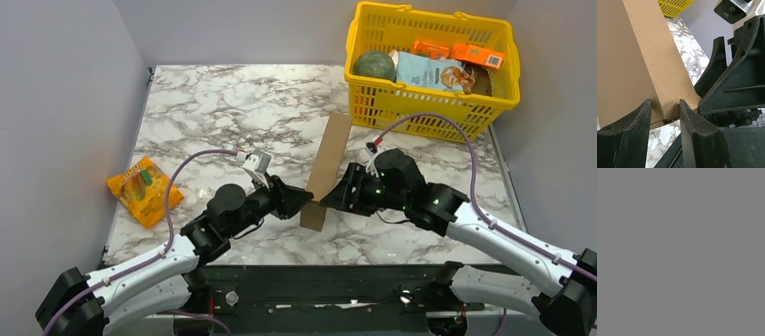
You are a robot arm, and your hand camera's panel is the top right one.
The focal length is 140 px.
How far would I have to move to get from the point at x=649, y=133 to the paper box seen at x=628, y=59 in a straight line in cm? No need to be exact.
Approx. 22cm.
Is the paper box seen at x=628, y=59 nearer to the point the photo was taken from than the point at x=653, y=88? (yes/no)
No.
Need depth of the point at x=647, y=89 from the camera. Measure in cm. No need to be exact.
Approx. 14cm.
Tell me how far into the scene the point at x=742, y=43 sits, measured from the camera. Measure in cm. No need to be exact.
Approx. 16cm.
